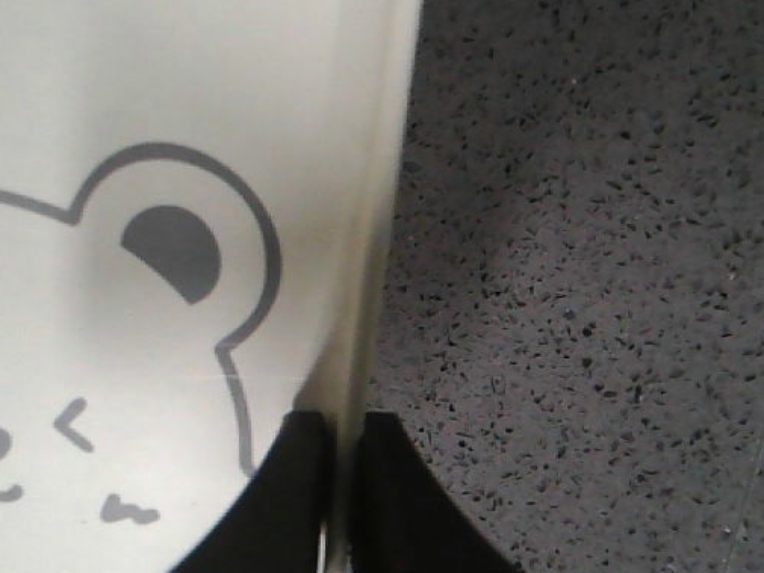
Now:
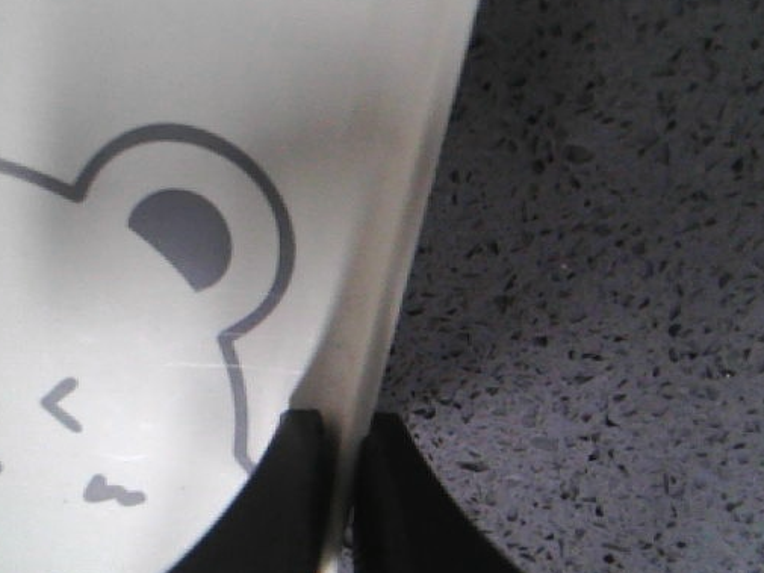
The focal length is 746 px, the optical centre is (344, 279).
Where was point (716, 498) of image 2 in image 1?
[529, 395]
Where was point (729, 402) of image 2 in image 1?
[528, 326]
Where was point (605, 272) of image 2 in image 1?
[439, 243]
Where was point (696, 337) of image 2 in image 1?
[500, 283]
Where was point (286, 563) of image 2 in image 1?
on the gripper
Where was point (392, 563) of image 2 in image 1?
on the gripper
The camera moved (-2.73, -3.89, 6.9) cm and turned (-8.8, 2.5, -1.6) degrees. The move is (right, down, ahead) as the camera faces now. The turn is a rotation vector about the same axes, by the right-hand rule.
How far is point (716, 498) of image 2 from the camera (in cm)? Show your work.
Match in image 1: (529, 395)
Lens distortion: small
Without the rotation = (529, 395) rotated by (8.8, -2.5, 1.6) degrees = (491, 283)
Disparity in x = 491 - 716 = -225 px
Pixels from centre = 491 - 344 = 147 px
Depth = (focal length × move right - pixels from centre × move ahead) / disparity = (746 × (-2.73) - 147 × 6.9) / (-225) = (-2036.58 - 1014.3) / (-225) = -3050.88 / (-225) = 13.6 cm
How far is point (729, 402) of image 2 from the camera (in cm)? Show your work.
Match in image 1: (528, 326)
Lens distortion: small
Without the rotation = (528, 326) rotated by (8.8, -2.5, 1.6) degrees = (494, 216)
Disparity in x = 494 - 729 = -235 px
Pixels from centre = 494 - 344 = 150 px
Depth = (focal length × move right - pixels from centre × move ahead) / disparity = (746 × (-2.73) - 150 × 6.9) / (-235) = (-2036.58 - 1035) / (-235) = -3071.58 / (-235) = 13.1 cm
